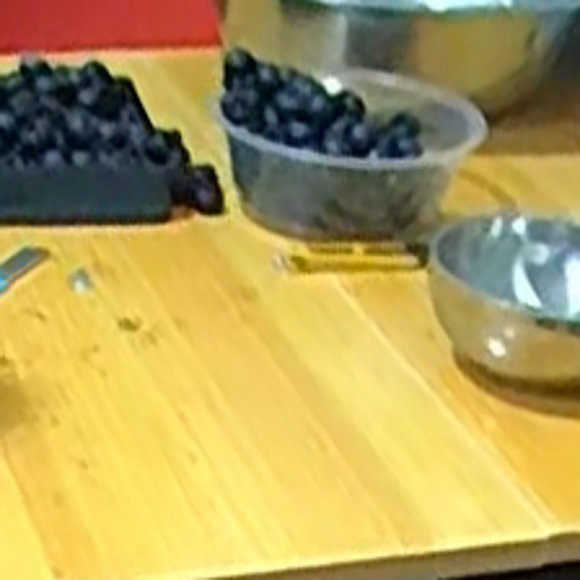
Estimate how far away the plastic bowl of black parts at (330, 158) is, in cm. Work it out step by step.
Edge pixels: (219, 98), (483, 140)
Real span ≈ 14.5 cm
Apparent span = sqrt((483 - 219)^2 + (140 - 98)^2) = 267 px
Focal length ≈ 1750 px
Distance = focal length * real span / apparent span = 1750 * 14.5 / 267 = 95.0 cm
